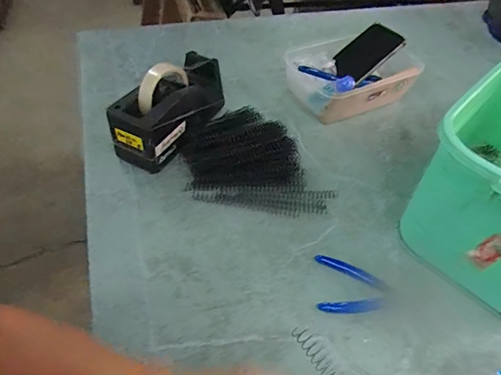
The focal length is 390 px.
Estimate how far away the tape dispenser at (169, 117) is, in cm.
62.2
